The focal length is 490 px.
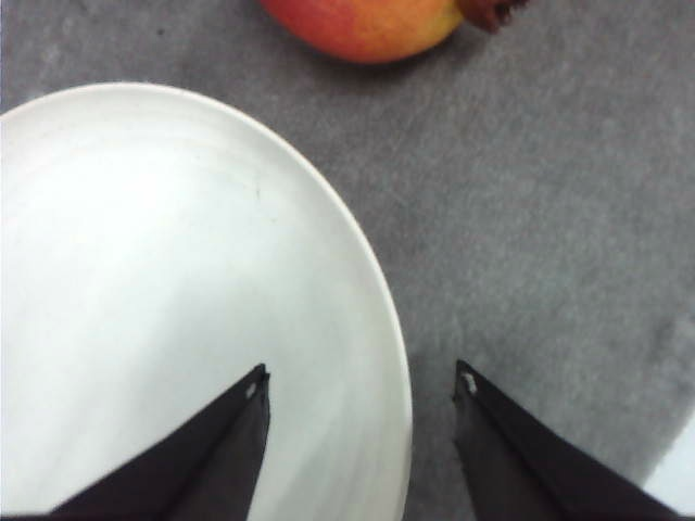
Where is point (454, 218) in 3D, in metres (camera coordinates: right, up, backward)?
(0.030, 0.013, -0.159)

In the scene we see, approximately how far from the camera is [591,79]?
15.3 cm

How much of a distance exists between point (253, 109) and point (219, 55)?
0.084ft

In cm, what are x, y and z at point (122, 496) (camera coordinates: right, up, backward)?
(-3.5, -3.4, -7.2)

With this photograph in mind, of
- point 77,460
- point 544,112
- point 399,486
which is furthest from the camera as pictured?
point 77,460

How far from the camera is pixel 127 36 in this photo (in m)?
0.194

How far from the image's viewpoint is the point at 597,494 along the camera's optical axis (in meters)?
0.073

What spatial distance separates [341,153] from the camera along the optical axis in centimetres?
17.0

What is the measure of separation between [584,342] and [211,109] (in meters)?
0.135

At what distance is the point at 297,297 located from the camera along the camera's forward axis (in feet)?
0.524

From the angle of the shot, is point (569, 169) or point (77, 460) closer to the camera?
point (569, 169)

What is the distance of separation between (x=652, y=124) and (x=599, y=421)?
0.089 m

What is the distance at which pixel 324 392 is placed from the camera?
155 millimetres

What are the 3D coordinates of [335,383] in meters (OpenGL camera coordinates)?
(-0.008, -0.039, -0.153)

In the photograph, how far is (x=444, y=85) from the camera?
163mm

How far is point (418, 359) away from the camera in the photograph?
158 mm

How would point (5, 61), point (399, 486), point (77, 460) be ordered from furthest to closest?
point (5, 61) > point (77, 460) > point (399, 486)

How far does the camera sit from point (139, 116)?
0.168 metres

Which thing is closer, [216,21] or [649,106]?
[649,106]

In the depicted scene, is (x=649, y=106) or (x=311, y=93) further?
(x=311, y=93)

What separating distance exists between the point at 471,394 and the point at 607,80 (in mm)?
108

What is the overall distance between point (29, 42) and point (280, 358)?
172 millimetres

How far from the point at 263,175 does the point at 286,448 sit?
8.8 centimetres
